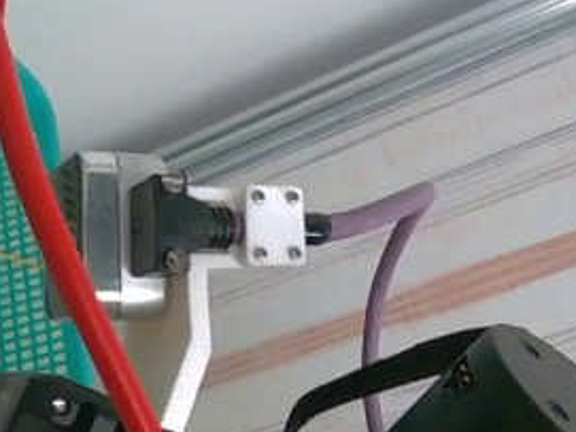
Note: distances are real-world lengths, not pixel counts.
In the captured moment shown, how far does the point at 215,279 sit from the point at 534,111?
0.366 meters

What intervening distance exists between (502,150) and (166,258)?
71.5 centimetres

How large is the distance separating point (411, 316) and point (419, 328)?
0.051ft

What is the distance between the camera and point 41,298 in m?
0.671

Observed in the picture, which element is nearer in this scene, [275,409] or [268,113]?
[275,409]

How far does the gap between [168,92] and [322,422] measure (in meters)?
0.412

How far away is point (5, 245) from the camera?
27.63 inches

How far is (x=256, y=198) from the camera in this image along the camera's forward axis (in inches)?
7.97

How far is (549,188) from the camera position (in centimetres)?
83.8

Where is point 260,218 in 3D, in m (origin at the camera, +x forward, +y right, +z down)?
(0.202, -0.007, 0.001)

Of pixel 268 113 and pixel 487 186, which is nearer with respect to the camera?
pixel 487 186

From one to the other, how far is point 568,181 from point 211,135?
1.246 ft

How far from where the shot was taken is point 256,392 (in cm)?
84.5

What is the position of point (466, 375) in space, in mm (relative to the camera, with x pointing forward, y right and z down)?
(187, 39, 36)

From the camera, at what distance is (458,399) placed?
0.606 ft

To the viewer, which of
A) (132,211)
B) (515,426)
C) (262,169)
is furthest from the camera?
(262,169)

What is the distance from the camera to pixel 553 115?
0.863 m

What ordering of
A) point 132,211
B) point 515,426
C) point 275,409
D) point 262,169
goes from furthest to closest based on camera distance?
point 262,169 → point 275,409 → point 132,211 → point 515,426

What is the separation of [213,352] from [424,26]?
422 millimetres

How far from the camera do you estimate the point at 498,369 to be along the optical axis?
18.1cm

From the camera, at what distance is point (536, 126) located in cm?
86.5

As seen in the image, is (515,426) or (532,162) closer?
(515,426)

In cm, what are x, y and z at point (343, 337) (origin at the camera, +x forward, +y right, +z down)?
(84.1, 5.5, 12.3)
